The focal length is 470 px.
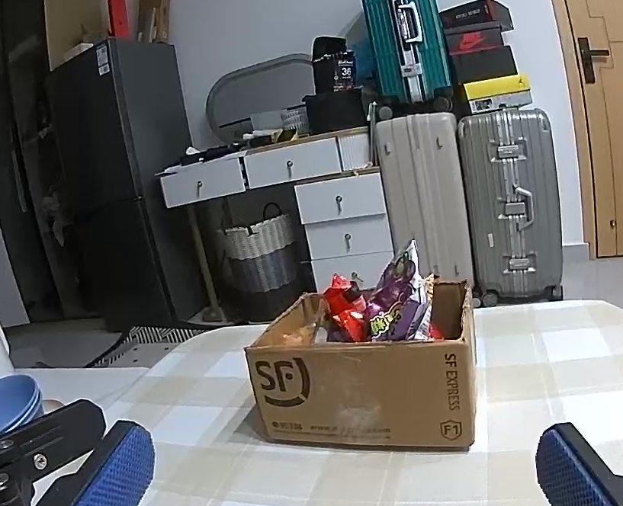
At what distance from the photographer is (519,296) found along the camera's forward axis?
178.4 centimetres

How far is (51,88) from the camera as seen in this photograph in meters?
2.25

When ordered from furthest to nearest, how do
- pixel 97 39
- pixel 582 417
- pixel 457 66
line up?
pixel 97 39 → pixel 457 66 → pixel 582 417

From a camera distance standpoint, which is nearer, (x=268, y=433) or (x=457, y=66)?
(x=268, y=433)

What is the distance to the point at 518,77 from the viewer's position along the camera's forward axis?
1.72 m

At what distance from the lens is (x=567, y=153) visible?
204.1 cm

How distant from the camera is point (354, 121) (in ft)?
6.24

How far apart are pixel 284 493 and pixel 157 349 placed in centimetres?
192.1

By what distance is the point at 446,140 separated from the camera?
1.72 meters

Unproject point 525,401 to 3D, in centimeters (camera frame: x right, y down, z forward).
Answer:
(22.0, 15.1, 43.0)

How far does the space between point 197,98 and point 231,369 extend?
7.244 ft

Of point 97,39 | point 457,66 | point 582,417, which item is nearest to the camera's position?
point 582,417

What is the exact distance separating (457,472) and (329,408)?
135 mm

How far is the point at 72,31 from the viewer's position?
7.692 feet

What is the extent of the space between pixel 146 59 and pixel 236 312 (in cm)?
144.9

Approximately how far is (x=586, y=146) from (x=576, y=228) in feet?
1.40

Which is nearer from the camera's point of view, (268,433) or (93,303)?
(268,433)

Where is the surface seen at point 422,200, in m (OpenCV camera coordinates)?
(0.439, -0.214, 1.821)

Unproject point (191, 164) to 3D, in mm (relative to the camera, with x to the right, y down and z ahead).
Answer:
(-568, -425, 2151)

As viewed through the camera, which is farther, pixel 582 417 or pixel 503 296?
pixel 503 296

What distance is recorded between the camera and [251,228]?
2.10 meters

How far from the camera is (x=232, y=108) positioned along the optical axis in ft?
7.90

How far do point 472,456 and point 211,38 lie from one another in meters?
2.57
